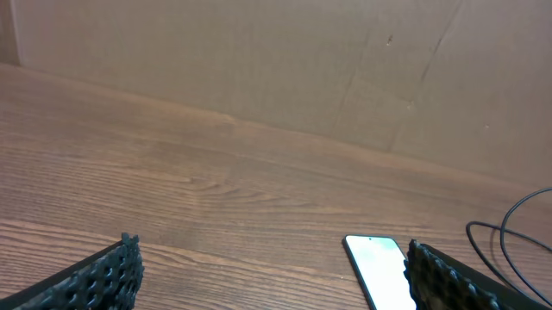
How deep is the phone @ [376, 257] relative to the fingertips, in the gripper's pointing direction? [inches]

7 inches

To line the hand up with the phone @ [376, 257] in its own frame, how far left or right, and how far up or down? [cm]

right by 12 centimetres, then down by 19 centimetres

